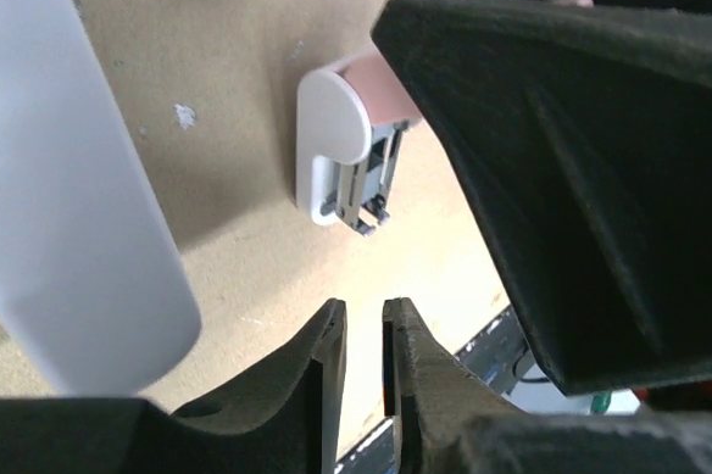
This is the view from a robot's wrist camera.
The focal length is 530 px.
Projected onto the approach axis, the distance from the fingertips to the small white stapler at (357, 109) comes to 2.7 centimetres.
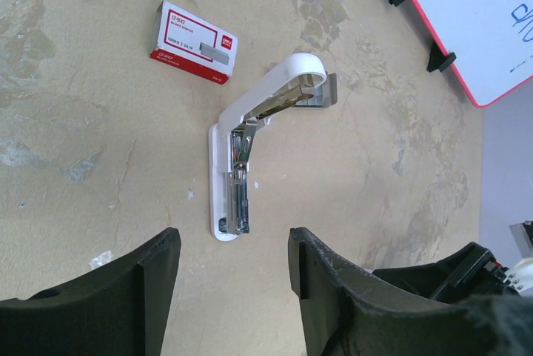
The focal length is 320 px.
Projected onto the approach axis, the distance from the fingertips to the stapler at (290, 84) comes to 9.9 centimetres.
